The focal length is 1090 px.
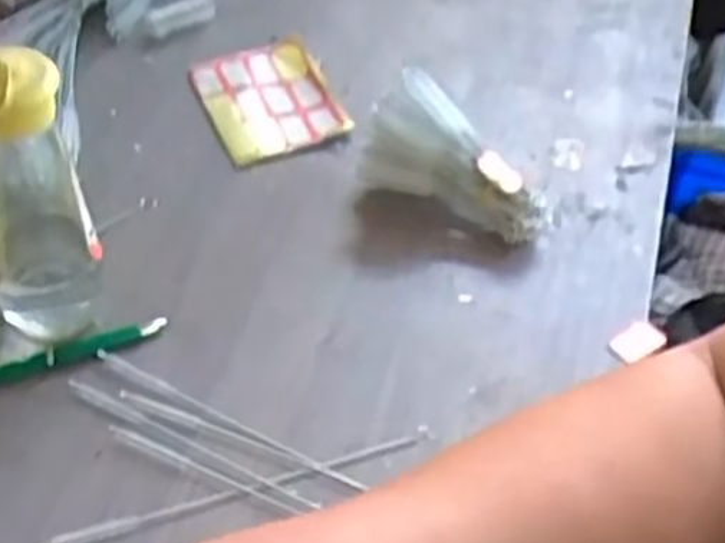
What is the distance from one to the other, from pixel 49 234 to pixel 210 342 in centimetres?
12.1

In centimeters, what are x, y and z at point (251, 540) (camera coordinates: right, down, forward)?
(-2.7, 6.5, 26.3)

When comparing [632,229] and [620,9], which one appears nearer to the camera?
[632,229]

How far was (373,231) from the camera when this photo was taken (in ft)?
2.576

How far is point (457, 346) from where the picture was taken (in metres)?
0.708

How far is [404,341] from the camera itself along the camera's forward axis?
703mm

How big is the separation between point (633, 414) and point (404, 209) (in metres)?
0.490

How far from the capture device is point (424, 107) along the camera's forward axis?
2.480 feet

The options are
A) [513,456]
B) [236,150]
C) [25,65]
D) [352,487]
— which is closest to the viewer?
[513,456]

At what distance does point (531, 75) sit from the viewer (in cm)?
90.3

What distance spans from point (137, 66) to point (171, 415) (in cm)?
34.1

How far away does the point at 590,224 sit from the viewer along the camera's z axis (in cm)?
80.7

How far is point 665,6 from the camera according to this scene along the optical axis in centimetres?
101.0

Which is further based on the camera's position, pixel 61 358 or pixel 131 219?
pixel 131 219

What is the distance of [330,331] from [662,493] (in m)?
0.421

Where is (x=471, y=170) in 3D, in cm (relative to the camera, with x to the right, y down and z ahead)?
(7.6, -7.1, 76.5)

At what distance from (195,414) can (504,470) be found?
39.6 centimetres

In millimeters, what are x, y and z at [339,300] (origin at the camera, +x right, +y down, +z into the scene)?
(-15, 19, 724)

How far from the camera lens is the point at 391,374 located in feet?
2.242

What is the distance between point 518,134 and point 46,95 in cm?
40.8

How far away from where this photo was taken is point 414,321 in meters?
0.719

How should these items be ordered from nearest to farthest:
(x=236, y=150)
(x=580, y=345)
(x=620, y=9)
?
(x=580, y=345) < (x=236, y=150) < (x=620, y=9)

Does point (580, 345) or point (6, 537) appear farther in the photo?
point (580, 345)
